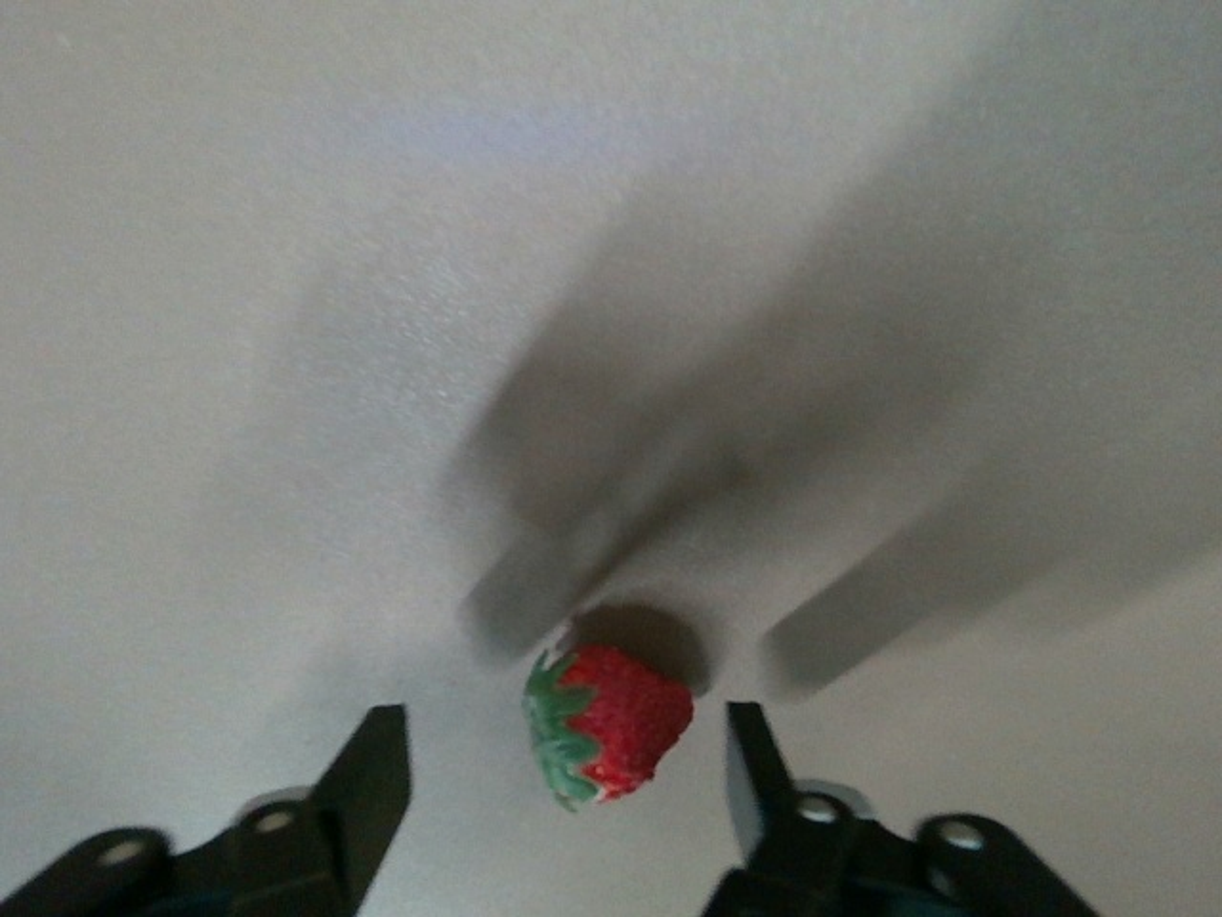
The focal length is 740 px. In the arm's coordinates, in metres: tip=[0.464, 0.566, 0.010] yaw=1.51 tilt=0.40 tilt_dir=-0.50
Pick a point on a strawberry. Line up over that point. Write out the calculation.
Strawberry: pixel (604, 715)
Where the gripper would land: (567, 730)
Gap right in the picture: about 0.009 m
Gap up in the picture: about 0.010 m
Picture right, in the arm's axes = (cos(yaw), sin(yaw)) = (cos(1.51), sin(1.51)) = (0.061, 0.998)
Picture up, in the arm's axes = (-sin(yaw), cos(yaw)) = (-0.998, 0.061)
Move = gap right * picture right + gap up * picture up = 0.009 * (0.061, 0.998) + 0.010 * (-0.998, 0.061) = (-0.009, 0.010) m
Goal = tip + move = (0.464, 0.566) + (-0.009, 0.010) = (0.455, 0.576) m
Length of the move = sqrt((-0.009)^2 + 0.010^2) = 0.013 m
Lined up to begin with (within 0.02 m)? 0.013 < 0.02, so yes
